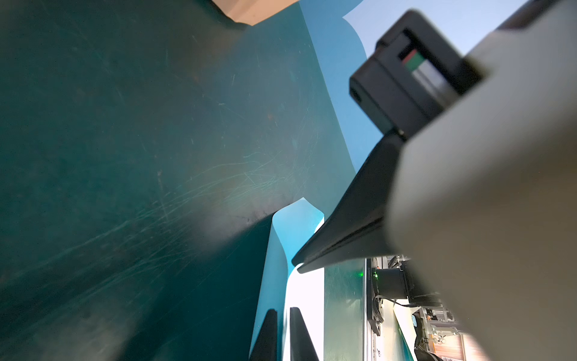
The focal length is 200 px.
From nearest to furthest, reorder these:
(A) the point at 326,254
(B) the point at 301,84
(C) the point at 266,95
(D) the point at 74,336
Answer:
(D) the point at 74,336 → (A) the point at 326,254 → (C) the point at 266,95 → (B) the point at 301,84

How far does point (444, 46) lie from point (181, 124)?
0.423 ft

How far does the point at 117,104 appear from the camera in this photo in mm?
94

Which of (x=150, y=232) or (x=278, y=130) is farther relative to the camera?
(x=278, y=130)

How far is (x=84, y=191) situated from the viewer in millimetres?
79

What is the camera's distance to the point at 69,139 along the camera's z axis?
78 millimetres

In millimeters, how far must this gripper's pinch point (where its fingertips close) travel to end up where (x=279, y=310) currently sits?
30

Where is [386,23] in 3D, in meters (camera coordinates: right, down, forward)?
(0.221, -0.338, 0.437)

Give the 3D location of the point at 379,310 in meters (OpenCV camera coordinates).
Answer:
(0.203, 0.241, 0.433)

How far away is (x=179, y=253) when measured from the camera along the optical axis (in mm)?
106

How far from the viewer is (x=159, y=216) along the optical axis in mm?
101

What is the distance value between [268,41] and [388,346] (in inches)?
24.40

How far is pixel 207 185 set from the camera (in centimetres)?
12.9

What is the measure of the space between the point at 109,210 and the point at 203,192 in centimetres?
4.7

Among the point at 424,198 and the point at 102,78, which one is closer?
the point at 424,198

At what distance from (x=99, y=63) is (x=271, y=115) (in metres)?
0.14

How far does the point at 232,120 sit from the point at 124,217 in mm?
100

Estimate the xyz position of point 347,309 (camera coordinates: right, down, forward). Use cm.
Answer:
(9.3, 16.6, 30.1)

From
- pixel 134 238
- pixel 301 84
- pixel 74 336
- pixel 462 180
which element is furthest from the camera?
pixel 301 84

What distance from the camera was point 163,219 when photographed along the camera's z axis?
0.10 metres

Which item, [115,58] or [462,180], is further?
[115,58]

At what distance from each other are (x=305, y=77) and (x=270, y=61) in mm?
118

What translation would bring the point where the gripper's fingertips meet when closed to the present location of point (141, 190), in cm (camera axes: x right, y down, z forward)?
(-6.9, -5.0, 0.1)

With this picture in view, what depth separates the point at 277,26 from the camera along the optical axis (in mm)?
274

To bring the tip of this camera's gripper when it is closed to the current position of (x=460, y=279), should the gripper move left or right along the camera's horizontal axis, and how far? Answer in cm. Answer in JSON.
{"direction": "right", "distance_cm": 3.2}

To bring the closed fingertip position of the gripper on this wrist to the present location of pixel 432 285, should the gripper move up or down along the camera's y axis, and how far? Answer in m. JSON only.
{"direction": "up", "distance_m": 0.033}

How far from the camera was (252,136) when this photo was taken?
0.587 ft
